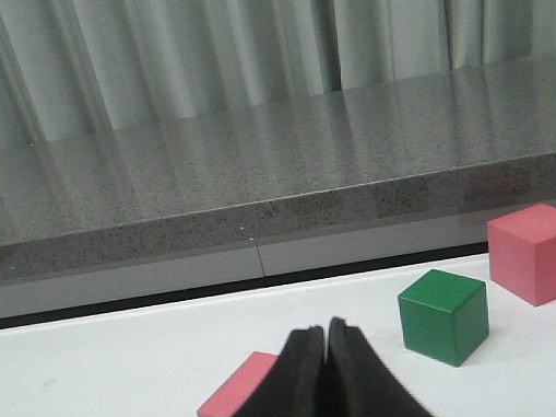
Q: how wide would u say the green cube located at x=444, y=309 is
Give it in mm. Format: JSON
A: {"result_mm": 72}
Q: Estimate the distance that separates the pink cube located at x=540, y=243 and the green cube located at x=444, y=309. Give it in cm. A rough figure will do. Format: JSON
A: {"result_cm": 11}
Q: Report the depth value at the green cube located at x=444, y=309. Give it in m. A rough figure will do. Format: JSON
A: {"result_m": 0.39}
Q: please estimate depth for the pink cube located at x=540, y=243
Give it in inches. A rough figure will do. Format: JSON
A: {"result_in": 17}
